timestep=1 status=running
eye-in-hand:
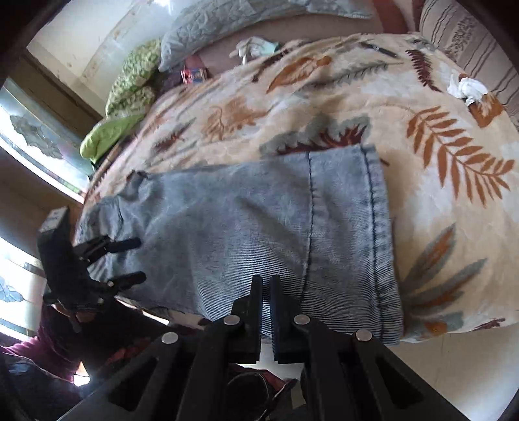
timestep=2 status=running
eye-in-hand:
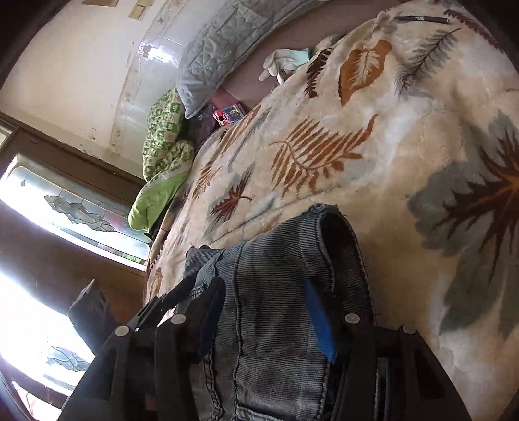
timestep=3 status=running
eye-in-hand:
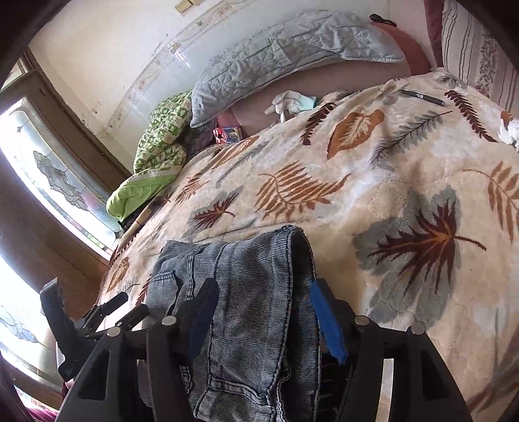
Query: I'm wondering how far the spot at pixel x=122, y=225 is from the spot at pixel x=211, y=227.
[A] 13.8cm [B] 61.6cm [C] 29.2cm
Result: [B]
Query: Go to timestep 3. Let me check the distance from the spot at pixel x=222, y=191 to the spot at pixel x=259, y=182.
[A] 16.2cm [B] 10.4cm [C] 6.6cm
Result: [B]
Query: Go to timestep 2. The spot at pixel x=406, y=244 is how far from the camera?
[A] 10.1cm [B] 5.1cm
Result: [A]
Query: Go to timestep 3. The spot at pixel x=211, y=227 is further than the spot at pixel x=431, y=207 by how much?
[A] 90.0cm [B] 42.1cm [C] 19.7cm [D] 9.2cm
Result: [C]
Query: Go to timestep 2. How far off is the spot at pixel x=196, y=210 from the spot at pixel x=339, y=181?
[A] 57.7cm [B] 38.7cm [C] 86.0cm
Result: [B]
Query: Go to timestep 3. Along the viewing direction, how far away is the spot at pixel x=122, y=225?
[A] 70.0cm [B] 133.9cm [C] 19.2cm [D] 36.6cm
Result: [A]
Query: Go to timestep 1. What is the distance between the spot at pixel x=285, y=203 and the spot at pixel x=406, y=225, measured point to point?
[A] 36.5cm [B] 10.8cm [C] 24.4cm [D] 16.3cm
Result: [B]
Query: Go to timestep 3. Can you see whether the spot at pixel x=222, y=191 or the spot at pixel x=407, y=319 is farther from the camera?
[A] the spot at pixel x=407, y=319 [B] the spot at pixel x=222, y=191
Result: [B]
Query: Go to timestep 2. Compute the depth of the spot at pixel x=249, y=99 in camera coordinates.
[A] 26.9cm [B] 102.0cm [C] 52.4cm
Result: [C]
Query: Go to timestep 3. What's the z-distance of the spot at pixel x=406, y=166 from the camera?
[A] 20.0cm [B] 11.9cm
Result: [A]
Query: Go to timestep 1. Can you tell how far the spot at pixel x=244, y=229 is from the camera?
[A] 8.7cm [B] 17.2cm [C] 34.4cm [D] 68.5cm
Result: [B]
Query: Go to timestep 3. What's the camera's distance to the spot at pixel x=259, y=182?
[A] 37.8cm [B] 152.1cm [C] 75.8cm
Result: [A]
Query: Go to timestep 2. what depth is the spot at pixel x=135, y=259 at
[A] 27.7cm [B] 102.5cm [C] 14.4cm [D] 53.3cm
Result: [B]
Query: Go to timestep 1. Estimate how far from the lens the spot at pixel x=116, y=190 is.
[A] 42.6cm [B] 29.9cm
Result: [A]
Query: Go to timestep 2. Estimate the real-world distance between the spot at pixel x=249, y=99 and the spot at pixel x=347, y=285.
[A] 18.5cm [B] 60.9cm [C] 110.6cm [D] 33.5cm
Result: [B]
